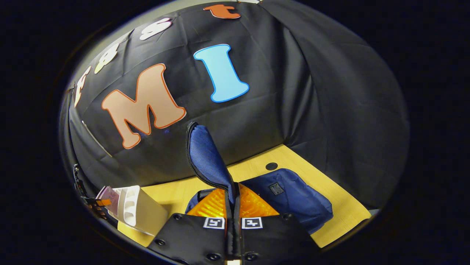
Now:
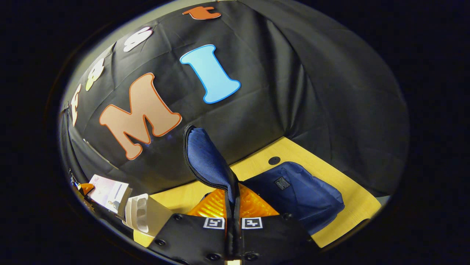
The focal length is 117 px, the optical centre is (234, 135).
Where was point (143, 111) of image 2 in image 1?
[148, 101]
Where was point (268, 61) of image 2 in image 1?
[279, 68]
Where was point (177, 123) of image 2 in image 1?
[180, 117]
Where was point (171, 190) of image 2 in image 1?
[163, 184]
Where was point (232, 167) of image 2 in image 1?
[229, 168]
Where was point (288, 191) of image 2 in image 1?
[281, 197]
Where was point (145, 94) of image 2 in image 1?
[153, 84]
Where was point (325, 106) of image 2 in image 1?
[327, 119]
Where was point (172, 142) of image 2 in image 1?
[171, 136]
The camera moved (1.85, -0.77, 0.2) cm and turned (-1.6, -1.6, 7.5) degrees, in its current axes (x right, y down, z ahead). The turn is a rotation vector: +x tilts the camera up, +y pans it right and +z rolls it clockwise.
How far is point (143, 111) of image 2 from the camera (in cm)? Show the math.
Same point in image 1: (148, 101)
Lens distortion: too large to triangulate
Estimated depth ≈ 37.5 cm
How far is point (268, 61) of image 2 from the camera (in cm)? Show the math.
Same point in image 1: (279, 68)
Lens distortion: too large to triangulate
Estimated depth ≈ 43.2 cm
